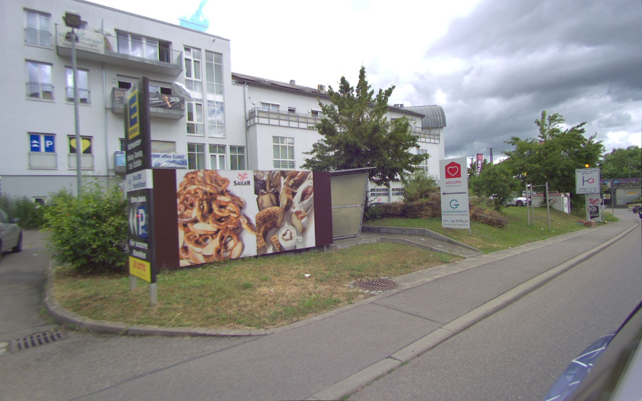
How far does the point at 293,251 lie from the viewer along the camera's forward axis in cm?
900

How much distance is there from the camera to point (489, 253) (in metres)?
9.15

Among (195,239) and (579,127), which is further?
(579,127)

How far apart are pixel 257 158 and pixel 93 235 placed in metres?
22.9

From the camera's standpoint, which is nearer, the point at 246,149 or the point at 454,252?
the point at 454,252

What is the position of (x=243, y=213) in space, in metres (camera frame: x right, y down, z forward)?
(-1.78, 0.39, 8.10)

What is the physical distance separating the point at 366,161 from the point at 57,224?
406 inches

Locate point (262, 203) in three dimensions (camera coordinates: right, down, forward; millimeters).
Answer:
(-1376, 159, 8422)

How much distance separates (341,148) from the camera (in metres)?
13.3

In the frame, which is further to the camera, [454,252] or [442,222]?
[442,222]

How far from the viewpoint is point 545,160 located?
30296 millimetres

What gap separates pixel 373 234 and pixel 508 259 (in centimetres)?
446

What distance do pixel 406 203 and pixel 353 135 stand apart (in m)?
3.98

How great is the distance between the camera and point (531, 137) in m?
30.3

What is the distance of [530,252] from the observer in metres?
9.12

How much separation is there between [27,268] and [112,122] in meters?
19.1

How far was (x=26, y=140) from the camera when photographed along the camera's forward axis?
21.2 m

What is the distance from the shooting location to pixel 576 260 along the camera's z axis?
7999 millimetres

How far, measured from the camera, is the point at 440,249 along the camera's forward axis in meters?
9.33

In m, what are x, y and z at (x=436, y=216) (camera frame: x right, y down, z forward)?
(4.97, 0.77, 13.73)

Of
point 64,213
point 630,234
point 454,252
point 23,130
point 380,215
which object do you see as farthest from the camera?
point 23,130

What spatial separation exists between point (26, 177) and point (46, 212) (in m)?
20.4

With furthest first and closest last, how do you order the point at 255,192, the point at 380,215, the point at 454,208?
the point at 380,215
the point at 454,208
the point at 255,192
